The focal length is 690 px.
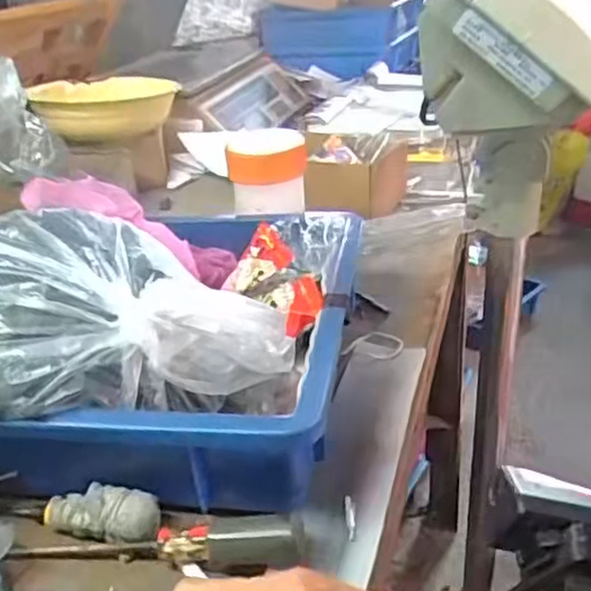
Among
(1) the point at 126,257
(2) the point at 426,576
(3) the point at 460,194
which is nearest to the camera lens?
(1) the point at 126,257

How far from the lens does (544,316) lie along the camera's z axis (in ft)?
5.716

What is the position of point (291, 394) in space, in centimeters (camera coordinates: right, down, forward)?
(-0.3, 6.6, 46.0)

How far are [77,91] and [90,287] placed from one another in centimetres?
62.4

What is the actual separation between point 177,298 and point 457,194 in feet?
1.609

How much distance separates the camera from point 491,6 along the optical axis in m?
0.479

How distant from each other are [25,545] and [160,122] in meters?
0.615

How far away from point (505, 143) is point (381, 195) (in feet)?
0.680

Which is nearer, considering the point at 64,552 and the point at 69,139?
the point at 64,552

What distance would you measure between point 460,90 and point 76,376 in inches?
14.27

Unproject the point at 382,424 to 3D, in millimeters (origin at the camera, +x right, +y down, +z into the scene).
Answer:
(57, 85, 457)

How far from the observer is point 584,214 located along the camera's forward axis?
2.107m

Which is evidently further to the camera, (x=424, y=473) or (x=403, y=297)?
(x=424, y=473)

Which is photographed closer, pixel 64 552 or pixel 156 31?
pixel 64 552

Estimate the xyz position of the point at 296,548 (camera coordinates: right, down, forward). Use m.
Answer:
(0.000, 0.128, 0.348)

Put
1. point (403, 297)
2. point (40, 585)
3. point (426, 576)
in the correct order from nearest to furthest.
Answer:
1. point (40, 585)
2. point (403, 297)
3. point (426, 576)

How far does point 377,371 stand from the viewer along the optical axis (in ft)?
1.650

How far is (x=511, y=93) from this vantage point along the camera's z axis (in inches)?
20.35

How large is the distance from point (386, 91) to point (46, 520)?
101.1 cm

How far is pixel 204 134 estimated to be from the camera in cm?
96.5

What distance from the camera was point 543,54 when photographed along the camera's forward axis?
0.491 meters

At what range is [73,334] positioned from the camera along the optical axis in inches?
14.92

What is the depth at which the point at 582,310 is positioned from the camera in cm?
191.1
